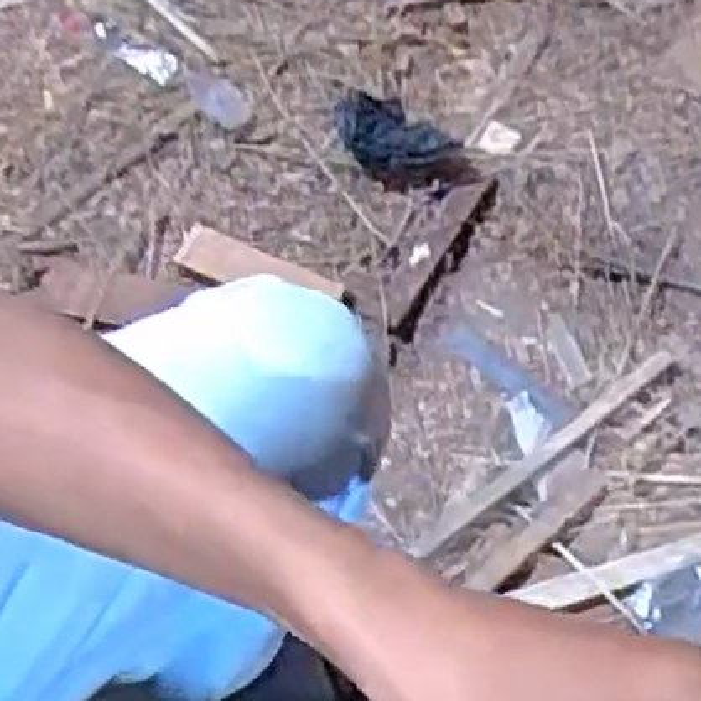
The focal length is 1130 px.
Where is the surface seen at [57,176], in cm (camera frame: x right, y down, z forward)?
(-24.1, -14.3, 97.4)

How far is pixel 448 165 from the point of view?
101.2 centimetres

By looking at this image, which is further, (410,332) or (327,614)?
(410,332)

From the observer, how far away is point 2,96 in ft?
3.296

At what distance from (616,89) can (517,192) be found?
0.515ft

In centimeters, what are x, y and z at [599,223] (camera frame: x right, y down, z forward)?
(22.2, -11.2, 99.7)

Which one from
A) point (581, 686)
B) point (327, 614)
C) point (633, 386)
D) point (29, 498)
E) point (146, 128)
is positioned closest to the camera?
point (581, 686)

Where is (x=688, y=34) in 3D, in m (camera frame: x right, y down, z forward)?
(0.332, -0.309, 1.106)

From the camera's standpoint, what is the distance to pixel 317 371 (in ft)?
1.427

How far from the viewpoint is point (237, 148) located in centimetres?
100.9

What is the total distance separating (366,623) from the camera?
0.294m

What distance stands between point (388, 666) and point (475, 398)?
26.02 inches

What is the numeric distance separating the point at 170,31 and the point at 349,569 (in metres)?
0.829

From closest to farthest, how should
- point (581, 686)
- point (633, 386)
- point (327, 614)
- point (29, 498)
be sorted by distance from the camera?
point (581, 686), point (327, 614), point (29, 498), point (633, 386)

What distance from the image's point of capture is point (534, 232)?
3.258 ft

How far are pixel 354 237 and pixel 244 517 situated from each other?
2.243 ft

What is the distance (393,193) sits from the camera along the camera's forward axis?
1009 mm

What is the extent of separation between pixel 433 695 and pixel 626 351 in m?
0.690

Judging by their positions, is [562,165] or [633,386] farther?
[562,165]

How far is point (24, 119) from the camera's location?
99.7cm

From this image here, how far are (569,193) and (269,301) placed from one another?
1.994 ft

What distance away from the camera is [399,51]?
1.053m

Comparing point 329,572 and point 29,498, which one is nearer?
point 329,572
